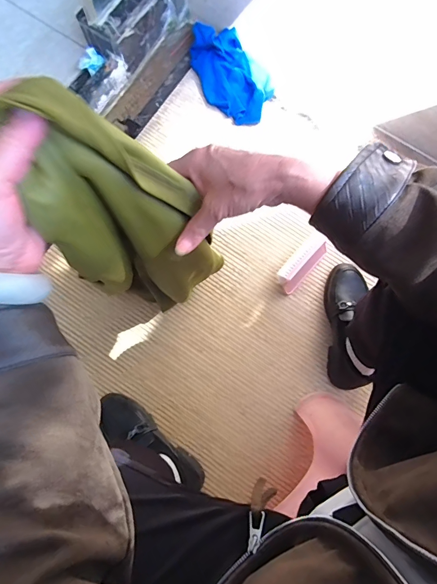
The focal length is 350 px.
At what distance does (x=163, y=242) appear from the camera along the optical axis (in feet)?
1.096

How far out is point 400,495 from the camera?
0.226 meters

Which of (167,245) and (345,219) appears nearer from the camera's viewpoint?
(345,219)

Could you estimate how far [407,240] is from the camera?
0.255 m

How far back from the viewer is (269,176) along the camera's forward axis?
273mm

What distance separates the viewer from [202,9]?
0.831m

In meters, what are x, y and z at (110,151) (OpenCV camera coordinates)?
(-0.070, -0.090, 0.227)

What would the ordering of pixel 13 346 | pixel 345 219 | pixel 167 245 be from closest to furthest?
1. pixel 13 346
2. pixel 345 219
3. pixel 167 245

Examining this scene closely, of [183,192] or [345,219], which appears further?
[183,192]

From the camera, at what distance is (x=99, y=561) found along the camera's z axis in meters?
0.212

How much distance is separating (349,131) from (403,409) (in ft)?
2.233

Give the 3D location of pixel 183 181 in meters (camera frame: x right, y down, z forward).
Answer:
(-0.030, -0.092, 0.295)

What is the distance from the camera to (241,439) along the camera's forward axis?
2.217 ft

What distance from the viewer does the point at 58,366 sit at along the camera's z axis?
0.223 m

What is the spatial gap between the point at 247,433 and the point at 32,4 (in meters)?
1.136

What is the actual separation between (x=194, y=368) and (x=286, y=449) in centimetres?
23.1

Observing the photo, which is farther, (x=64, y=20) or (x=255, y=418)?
(x=64, y=20)

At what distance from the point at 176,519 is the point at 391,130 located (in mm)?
804

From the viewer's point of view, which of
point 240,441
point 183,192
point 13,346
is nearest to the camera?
point 13,346

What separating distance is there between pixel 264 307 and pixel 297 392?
176 millimetres

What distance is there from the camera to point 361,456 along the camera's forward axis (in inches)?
12.00

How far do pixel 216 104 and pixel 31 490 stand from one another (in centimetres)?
80.7

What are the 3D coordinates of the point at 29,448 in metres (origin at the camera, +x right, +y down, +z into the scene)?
(-0.106, 0.088, 0.197)
